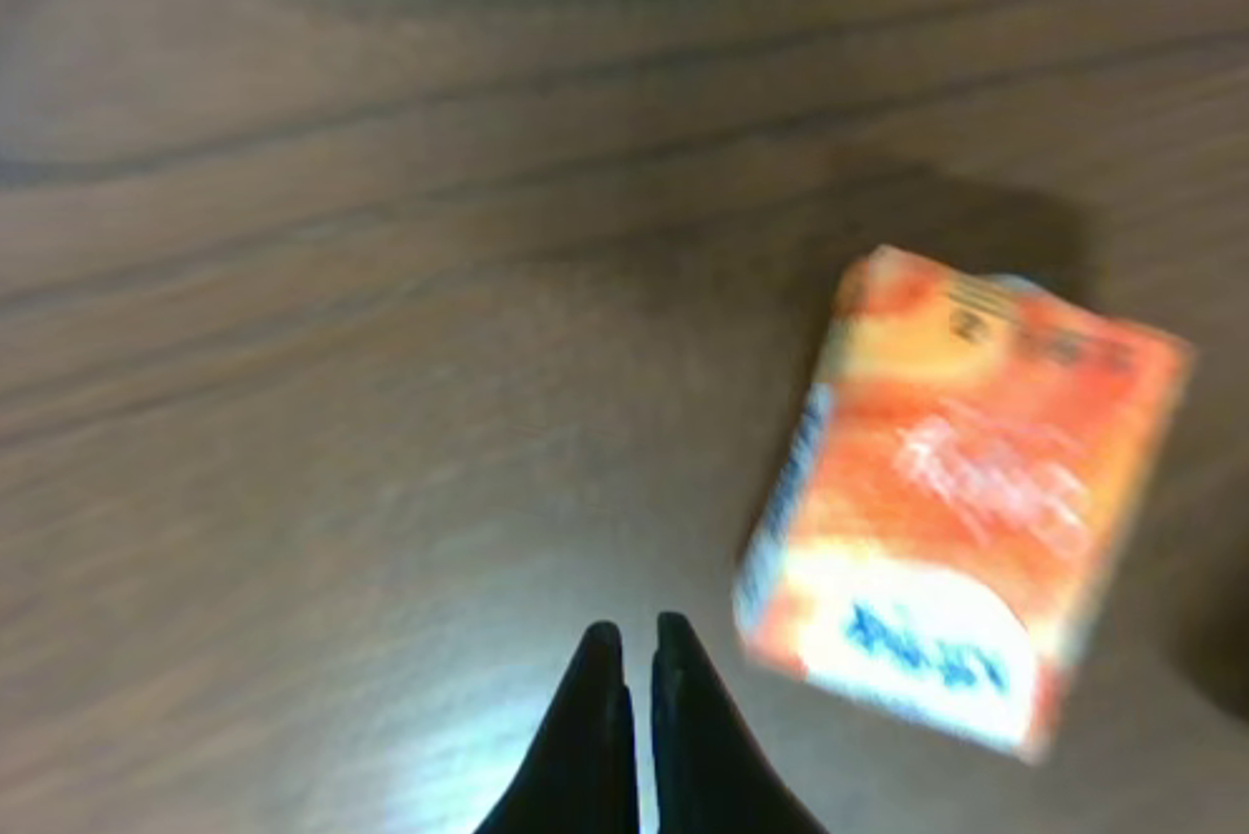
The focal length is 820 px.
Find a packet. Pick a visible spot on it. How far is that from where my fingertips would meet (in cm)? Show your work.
Where the fingertips would meet: at (617, 689), depth ≈ 9.5 cm
Packet: at (938, 540), depth ≈ 13.3 cm
Forward = object depth - fingertip depth = 13.3 - 9.5 = 3.8 cm
Right of the fingertips ≈ 5.2 cm
Down from the fingertips ≈ -1.0 cm
Total distance = sqrt(forward^2 + right^2 + down^2) = sqrt(3.8^2 + 5.2^2 + (-1.0)^2) = 6.5 cm
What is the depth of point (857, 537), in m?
0.136
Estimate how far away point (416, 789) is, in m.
0.175
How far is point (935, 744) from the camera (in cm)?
16.7
